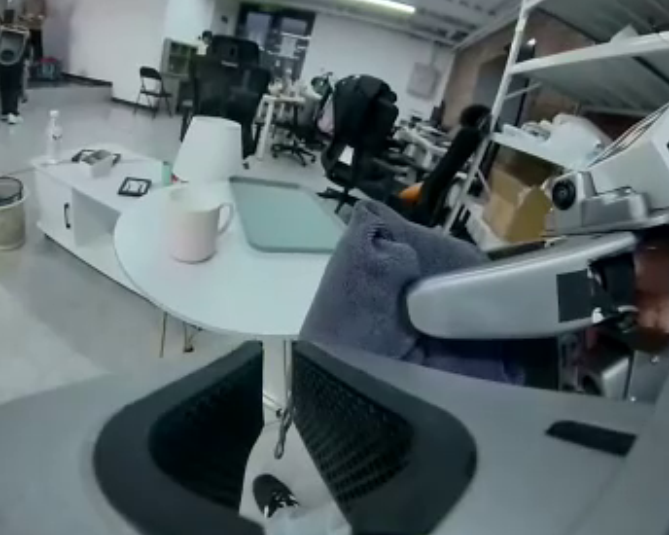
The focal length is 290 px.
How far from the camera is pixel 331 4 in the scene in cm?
362.7

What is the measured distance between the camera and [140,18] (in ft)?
9.281

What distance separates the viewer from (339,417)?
0.092 metres

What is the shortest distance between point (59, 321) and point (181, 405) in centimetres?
119.0

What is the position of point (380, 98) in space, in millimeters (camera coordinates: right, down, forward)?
(345, -1107, 1766)

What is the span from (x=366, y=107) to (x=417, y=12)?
367.7 centimetres

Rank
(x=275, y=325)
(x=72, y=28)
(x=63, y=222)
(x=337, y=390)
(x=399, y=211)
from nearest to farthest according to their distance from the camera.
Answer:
(x=337, y=390) < (x=275, y=325) < (x=63, y=222) < (x=399, y=211) < (x=72, y=28)

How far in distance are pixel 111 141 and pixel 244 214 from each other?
2969 mm

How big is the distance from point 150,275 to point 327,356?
13.69 inches

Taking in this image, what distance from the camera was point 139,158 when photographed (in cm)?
114.6

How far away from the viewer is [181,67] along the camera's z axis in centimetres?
362.3

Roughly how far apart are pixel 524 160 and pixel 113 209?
9.531 ft

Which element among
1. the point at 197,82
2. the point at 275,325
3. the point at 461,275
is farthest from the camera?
the point at 197,82

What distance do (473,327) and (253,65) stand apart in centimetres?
183.4

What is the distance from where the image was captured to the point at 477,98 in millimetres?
2394

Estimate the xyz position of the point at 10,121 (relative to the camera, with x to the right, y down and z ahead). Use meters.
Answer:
(-3.567, -1.439, 1.760)

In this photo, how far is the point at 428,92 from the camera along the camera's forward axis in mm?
4460

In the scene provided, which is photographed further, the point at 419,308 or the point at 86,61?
the point at 86,61

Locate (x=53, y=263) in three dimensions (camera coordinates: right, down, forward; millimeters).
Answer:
(-1208, 51, 943)

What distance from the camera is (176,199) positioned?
1.208 feet

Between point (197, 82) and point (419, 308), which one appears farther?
point (197, 82)

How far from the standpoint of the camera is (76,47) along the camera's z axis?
286.7cm

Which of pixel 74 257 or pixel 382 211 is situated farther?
pixel 74 257
